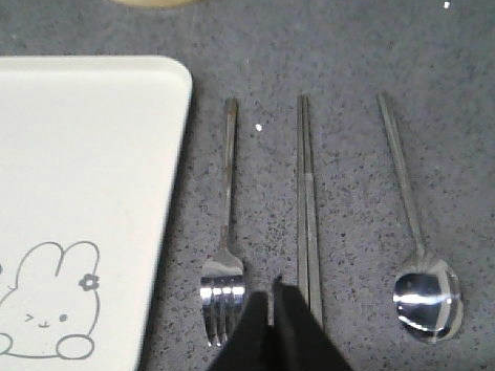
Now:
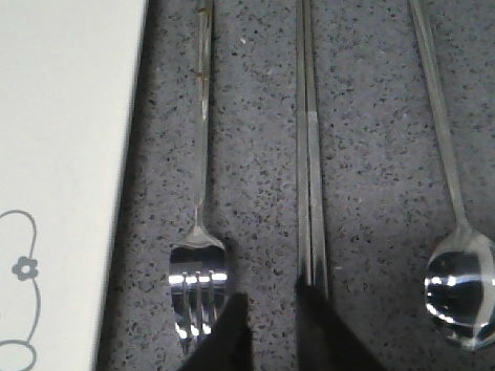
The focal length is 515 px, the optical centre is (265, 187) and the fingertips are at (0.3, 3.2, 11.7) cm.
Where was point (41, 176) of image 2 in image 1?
[104, 217]
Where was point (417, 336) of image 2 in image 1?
[390, 333]
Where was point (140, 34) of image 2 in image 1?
[183, 122]
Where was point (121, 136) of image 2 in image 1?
[166, 190]
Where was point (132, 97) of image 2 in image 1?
[177, 162]
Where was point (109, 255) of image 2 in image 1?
[154, 273]
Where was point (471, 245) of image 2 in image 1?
[430, 267]
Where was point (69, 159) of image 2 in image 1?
[126, 206]
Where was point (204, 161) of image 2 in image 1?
[227, 207]
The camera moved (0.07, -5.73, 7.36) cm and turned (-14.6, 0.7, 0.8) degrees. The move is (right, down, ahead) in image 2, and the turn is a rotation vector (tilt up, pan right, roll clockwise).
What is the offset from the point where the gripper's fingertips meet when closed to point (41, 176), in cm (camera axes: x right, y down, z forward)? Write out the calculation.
Same point in image 1: (104, 217)
Lens distortion: small
Corrected for the turn = (104, 217) rotated by (14.6, -0.7, -0.8) degrees = (94, 87)
Disparity in y = 87 − 176 = -89 px
Pixels from centre = 87 − 187 = -100 px
Depth = (focal length × move down − pixels from centre × move ahead) / disparity = (515 × (-5.73) − (-100) × 7.36) / (-89) = (-2950.95 − (-736)) / (-89) = -2214.95 / (-89) = 24.9 cm
Right of the camera = (x − centre x) × depth / focal length = (41 − 265) × 24.9 / 515 = -10.8 cm
Down from the camera = (y − centre y) × depth / focal length = (176 − 187) × 24.9 / 515 = -0.5 cm
From the fingertips = (right, down, depth) − fingertips = (-10.8, -0.5, 24.9) − (0.3, 3.2, 11.7) = (-11.1, -3.7, 13.2) cm
Would the fingertips close on that exact spot? no
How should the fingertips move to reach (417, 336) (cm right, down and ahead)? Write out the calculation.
Same point in image 1: (390, 333)
Lens distortion: small
Corrected for the turn = (390, 333) rotated by (14.6, -0.7, -0.8) degrees = (380, 196)
Disparity in y = 196 − 336 = -140 px
Pixels from centre = 196 − 187 = 9 px
Depth = (focal length × move down − pixels from centre × move ahead) / disparity = (515 × (-5.73) − 9 × 7.36) / (-140) = (-2950.95 − 66.24) / (-140) = -3017.19 / (-140) = 21.6 cm
Right of the camera = (x − centre x) × depth / focal length = (417 − 265) × 21.6 / 515 = 6.4 cm
Down from the camera = (y − centre y) × depth / focal length = (336 − 187) × 21.6 / 515 = 6.2 cm
From the fingertips = (right, down, depth) − fingertips = (6.4, 6.2, 21.6) − (0.3, 3.2, 11.7) = (6.1, 3.0, 9.9) cm
Would the fingertips close on that exact spot? no
